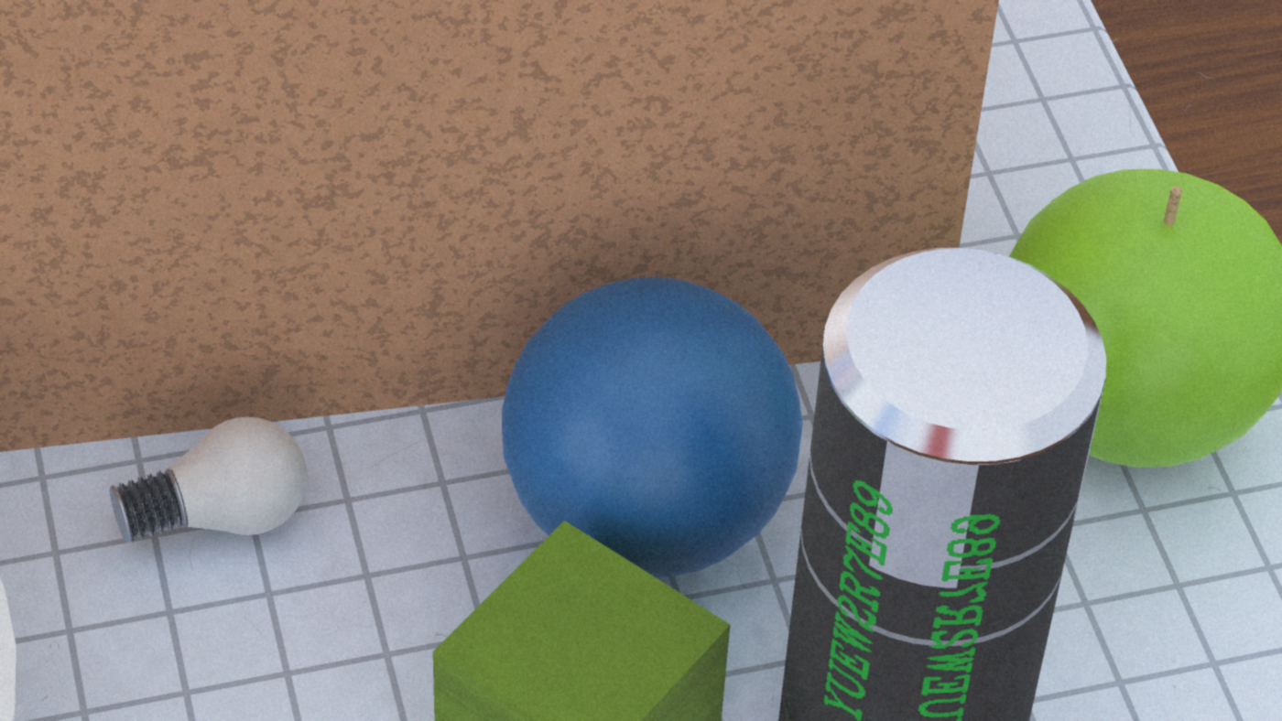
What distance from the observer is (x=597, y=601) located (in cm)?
66.3

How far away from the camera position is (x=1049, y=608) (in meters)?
0.64

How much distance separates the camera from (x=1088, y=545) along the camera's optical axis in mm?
732

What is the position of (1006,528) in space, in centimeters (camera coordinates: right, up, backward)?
(6.8, -3.1, -59.6)

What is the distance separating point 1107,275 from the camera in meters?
0.71

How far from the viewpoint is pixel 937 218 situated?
0.73 meters

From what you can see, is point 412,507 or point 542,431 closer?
point 542,431

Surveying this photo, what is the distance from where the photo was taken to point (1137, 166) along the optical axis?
2.667 feet

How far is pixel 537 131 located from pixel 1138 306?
13.8cm

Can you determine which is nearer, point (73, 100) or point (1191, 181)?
point (73, 100)

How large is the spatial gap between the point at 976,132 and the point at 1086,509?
0.09 metres

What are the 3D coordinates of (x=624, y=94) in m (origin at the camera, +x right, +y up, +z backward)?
(-0.004, 0.057, -0.686)

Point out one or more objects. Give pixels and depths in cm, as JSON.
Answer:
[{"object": "bulb", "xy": [219, 484], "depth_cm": 70.8}]

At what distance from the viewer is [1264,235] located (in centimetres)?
71.9

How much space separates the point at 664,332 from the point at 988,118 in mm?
174

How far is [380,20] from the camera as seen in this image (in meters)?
0.66

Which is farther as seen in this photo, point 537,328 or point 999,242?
point 999,242

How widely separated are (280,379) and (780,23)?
0.15 metres
